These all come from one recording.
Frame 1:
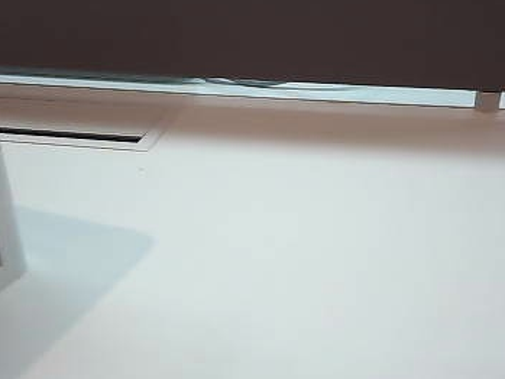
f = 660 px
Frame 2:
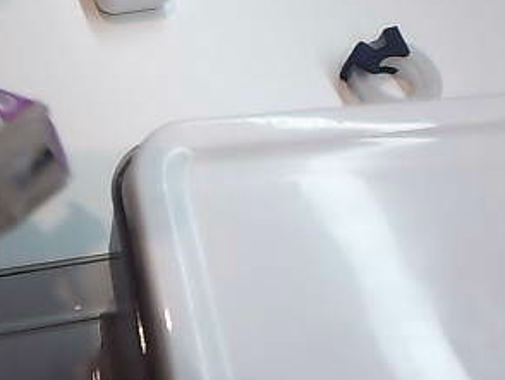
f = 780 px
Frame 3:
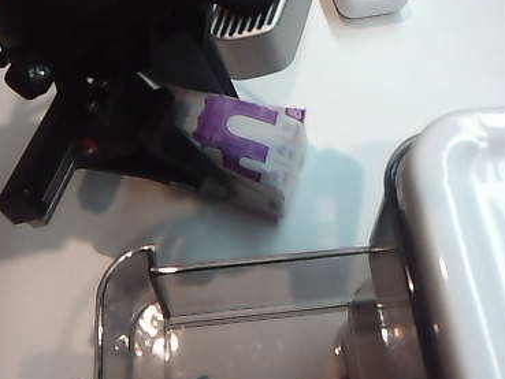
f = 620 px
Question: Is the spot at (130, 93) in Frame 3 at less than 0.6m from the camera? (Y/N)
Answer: Y.

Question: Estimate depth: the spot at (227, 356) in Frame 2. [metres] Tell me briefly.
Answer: About 0.177m.

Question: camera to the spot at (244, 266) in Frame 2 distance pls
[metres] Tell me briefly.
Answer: Depth: 0.189m.

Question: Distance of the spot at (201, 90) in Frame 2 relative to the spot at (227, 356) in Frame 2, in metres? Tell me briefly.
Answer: ~0.253m

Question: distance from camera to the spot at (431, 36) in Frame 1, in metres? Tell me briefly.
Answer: Somewhere near 0.620m.

